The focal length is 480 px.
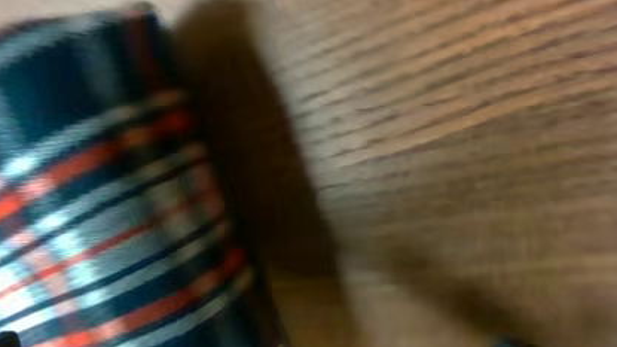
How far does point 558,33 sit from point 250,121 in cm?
7.6

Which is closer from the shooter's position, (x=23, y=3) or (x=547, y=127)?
(x=547, y=127)

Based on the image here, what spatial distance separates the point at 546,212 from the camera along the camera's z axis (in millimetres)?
109

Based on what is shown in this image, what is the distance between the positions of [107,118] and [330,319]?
0.268 ft

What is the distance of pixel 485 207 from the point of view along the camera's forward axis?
0.11 meters

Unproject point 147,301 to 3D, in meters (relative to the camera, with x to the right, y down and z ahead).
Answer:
(-0.037, 0.030, 0.108)

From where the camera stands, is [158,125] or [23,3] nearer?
[158,125]

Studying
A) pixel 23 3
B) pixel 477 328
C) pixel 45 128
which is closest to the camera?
pixel 45 128

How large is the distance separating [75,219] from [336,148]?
66 millimetres

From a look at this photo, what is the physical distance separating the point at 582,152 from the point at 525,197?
1.4 centimetres

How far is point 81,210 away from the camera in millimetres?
104

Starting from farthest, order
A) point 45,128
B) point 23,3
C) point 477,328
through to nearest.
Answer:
point 23,3 → point 477,328 → point 45,128

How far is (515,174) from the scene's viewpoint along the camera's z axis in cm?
11.0

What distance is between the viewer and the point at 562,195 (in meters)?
0.11

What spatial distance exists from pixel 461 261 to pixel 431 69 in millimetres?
46

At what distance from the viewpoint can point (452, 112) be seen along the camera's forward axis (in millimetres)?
113

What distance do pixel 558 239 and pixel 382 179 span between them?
40mm

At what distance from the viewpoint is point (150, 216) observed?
10.8 centimetres

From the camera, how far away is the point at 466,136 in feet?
0.37

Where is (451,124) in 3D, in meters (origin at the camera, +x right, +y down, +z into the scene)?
(0.032, -0.011, 0.113)

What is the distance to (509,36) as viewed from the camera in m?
0.10

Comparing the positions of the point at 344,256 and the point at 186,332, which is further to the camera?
the point at 344,256

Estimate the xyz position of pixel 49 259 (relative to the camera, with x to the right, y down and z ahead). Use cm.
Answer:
(-6.1, 2.0, 10.8)
